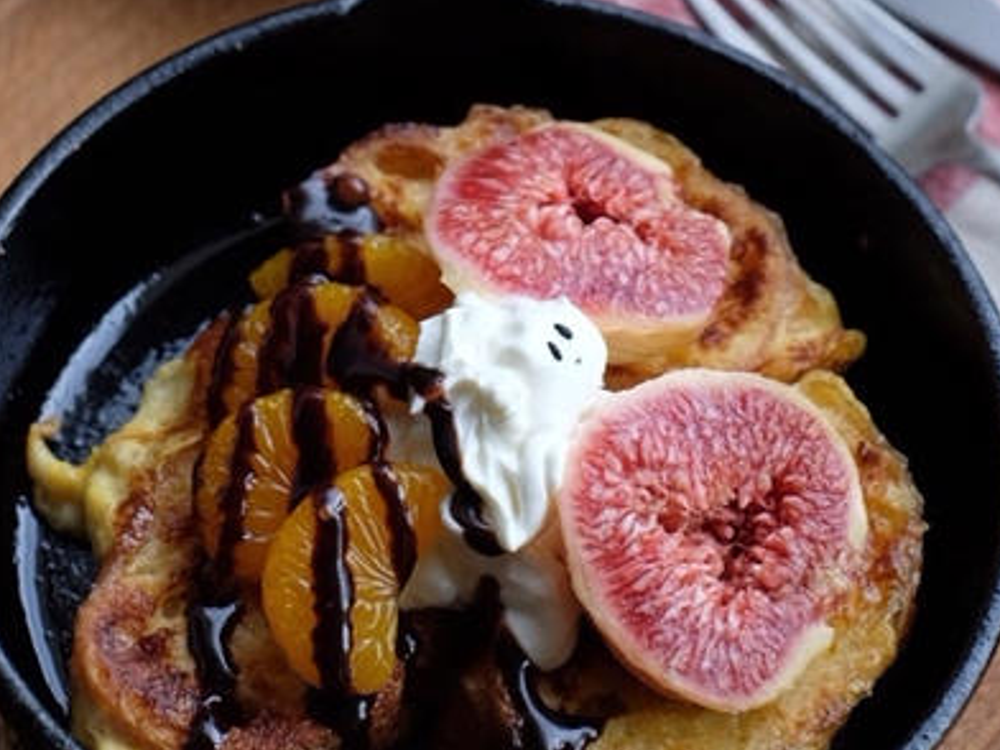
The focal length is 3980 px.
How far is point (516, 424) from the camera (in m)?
0.54
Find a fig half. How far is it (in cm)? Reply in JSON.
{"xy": [710, 531], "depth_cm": 55.3}
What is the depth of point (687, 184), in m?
0.59
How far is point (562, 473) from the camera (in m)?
0.54
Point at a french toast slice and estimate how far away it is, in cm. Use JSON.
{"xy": [758, 253], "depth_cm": 58.7}
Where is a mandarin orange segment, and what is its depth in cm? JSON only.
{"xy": [338, 582], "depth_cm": 53.6}
